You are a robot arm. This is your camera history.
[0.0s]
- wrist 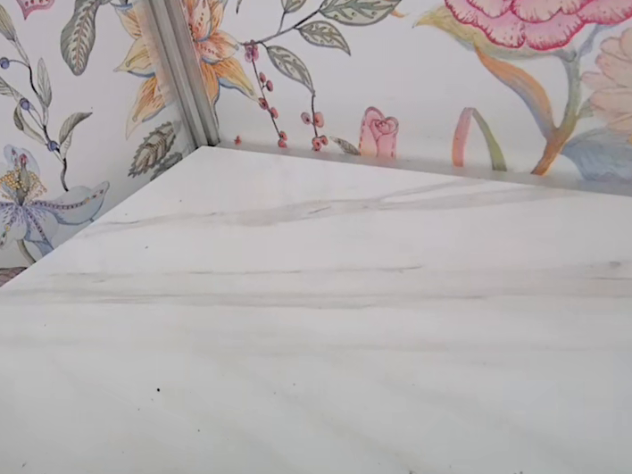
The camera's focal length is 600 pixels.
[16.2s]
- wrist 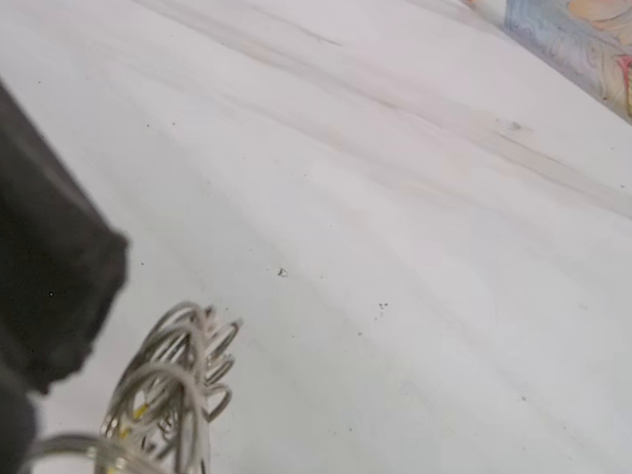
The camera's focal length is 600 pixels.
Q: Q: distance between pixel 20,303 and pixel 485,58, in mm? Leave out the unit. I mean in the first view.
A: 484
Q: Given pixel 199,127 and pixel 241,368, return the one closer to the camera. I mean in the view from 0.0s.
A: pixel 241,368
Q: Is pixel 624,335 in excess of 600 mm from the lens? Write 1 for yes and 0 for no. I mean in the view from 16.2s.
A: 0
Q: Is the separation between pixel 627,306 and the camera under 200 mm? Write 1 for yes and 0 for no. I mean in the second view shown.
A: 0
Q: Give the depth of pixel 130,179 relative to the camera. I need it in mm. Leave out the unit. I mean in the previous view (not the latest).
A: 789
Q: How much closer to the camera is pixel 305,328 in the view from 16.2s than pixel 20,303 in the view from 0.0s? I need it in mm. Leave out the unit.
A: 295
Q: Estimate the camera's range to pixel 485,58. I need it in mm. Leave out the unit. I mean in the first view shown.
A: 573
